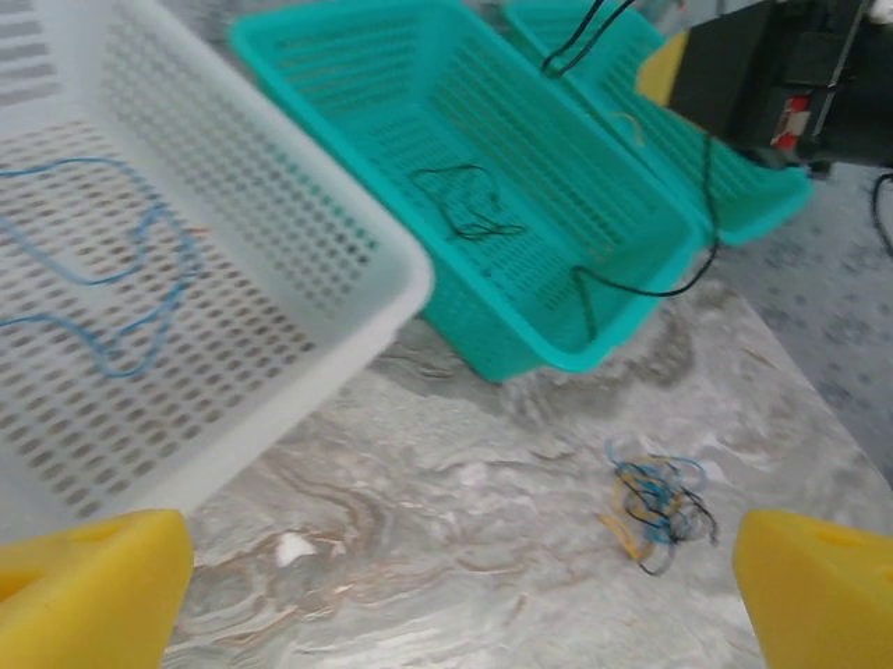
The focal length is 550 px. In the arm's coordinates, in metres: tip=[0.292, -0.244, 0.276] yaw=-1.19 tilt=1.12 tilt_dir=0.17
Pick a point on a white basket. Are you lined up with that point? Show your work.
White basket: pixel (309, 286)
Where the gripper would land if it went straight down: (271, 666)
Error right in the picture ≈ -0.022 m (measured in the arm's xy plane; from this camera angle, the point appears right of the landing spot)
Error up in the picture ≈ 0.228 m
Picture right, in the arm's axes = (cos(yaw), sin(yaw)) = (cos(-1.19), sin(-1.19)) = (0.372, -0.928)
Picture up, in the arm's axes = (-sin(yaw), cos(yaw)) = (0.928, 0.372)
Move = error right × picture right + error up × picture up = -0.022 × (0.372, -0.928) + 0.228 × (0.928, 0.372) = (0.203, 0.105) m
Target = tip + move = (0.292, -0.244) + (0.203, 0.105) = (0.495, -0.139) m
Length of the move = √(0.203² + 0.105²) = 0.229 m
Lined up (within 0.02 m)? 0.229 ≥ 0.02, so no
